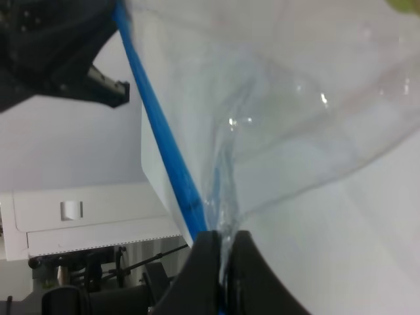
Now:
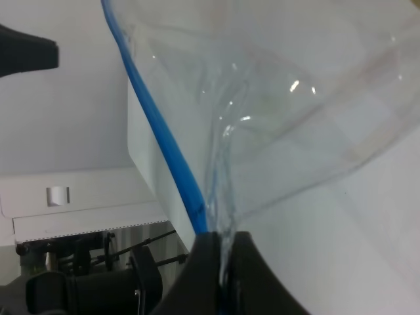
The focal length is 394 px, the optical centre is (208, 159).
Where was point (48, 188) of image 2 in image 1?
[62, 203]
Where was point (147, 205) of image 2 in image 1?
[159, 219]
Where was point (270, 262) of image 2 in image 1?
[284, 279]
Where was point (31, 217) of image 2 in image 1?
[44, 231]
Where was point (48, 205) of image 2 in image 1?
[62, 220]
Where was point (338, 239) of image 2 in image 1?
[353, 256]
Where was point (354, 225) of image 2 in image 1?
[369, 242]
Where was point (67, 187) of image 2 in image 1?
[81, 201]
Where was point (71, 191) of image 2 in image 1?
[85, 205]
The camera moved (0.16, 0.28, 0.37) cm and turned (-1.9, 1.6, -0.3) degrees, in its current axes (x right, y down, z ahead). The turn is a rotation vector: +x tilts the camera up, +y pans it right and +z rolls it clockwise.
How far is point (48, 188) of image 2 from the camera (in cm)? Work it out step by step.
In image 1: (62, 203)
Lens distortion: small
Without the rotation = (62, 203) rotated by (1.9, -1.6, 0.3) degrees = (50, 189)
Shift in x = 50 − 48 = 2 px, too small to triangulate
Estimated depth ≈ 153.7 cm
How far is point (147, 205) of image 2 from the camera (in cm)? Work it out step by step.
In image 1: (159, 219)
Lens distortion: small
Without the rotation = (159, 219) rotated by (1.9, -1.6, 0.3) degrees = (148, 206)
Shift in x = 148 − 147 = 1 px, too small to triangulate
Estimated depth ≈ 172.5 cm
